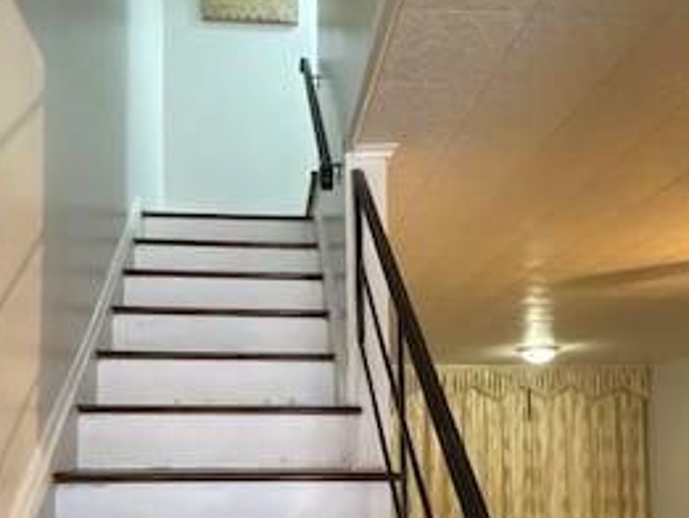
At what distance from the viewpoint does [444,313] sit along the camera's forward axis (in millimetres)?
5507

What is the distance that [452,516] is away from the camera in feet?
9.58

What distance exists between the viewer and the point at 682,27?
1.91 m

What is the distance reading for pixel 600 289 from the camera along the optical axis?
15.9ft

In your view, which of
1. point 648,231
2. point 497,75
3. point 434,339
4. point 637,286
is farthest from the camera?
point 434,339

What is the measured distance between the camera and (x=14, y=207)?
183 centimetres

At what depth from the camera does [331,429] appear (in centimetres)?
239

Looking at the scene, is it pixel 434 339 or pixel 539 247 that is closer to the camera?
pixel 539 247

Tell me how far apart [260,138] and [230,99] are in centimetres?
31

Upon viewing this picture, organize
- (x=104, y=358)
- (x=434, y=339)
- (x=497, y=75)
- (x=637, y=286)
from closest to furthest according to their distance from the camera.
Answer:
(x=497, y=75)
(x=104, y=358)
(x=637, y=286)
(x=434, y=339)

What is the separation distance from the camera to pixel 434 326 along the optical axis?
6046 mm

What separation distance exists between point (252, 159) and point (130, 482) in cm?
340

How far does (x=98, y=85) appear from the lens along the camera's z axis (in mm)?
2913

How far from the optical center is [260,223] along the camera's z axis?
13.2 ft

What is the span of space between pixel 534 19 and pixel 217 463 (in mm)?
1466

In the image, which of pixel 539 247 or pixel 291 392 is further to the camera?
pixel 539 247

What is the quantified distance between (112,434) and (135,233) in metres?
1.48

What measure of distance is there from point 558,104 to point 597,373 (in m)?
7.65

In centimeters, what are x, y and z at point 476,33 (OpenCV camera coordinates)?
(28, -48, 189)

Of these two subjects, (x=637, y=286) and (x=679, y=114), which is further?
(x=637, y=286)

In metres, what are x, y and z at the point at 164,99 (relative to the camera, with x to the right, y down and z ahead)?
(-1.13, -0.95, 5.16)

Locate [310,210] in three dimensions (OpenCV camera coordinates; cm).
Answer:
(-18, -21, 407)

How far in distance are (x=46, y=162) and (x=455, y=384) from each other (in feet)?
24.5
